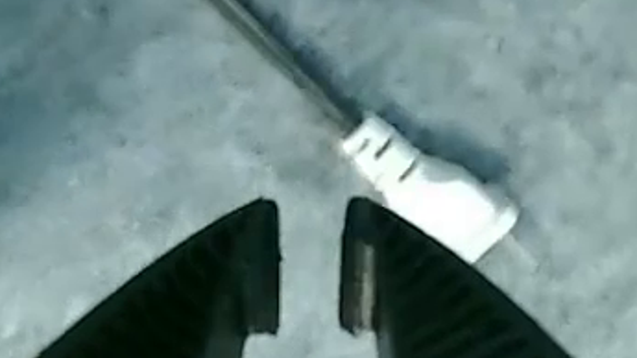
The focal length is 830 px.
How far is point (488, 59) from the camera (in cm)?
17.0
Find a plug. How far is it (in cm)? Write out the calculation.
Pixel: (431, 192)
Edge pixels: (348, 137), (502, 239)
Span in the image = √((502 − 348)² + (239 − 137)²) = 185 px
Actual span ≈ 4.1 cm
Distance = focal length × actual span / span in the image = 830 × 4.1 / 185 = 18.4 cm
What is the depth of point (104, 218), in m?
0.17
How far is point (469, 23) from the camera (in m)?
0.17
